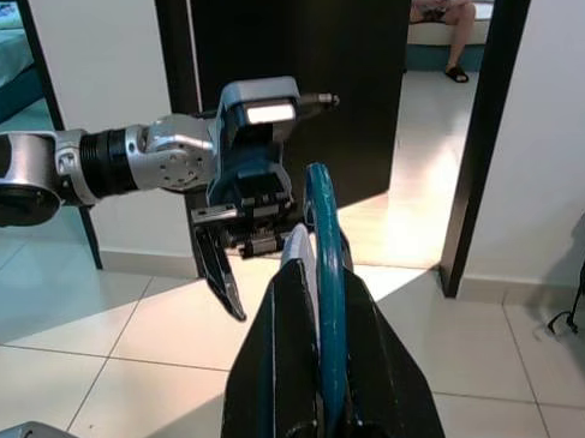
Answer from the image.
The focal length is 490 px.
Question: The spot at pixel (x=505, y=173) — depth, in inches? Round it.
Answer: 46 in

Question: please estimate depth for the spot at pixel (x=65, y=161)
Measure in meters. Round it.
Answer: 0.39 m

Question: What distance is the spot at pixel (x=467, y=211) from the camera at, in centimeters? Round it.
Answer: 121 cm

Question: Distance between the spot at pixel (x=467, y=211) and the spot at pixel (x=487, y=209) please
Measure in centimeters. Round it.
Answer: 5 cm

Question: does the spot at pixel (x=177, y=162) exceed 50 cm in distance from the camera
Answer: No

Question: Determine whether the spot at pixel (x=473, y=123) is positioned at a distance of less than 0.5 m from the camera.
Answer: No

